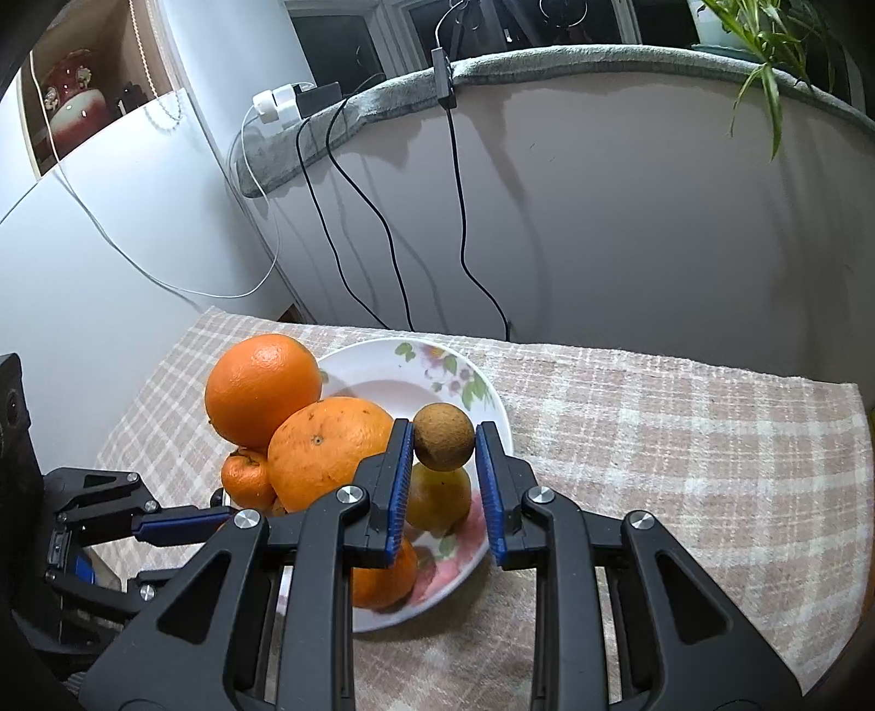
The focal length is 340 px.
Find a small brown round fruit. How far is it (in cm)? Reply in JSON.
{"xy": [442, 428], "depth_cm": 11.8}
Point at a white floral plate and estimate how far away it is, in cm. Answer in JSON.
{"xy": [399, 373], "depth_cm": 21.2}
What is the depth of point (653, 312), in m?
0.347
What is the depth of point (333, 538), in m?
0.061
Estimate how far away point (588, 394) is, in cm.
18.8
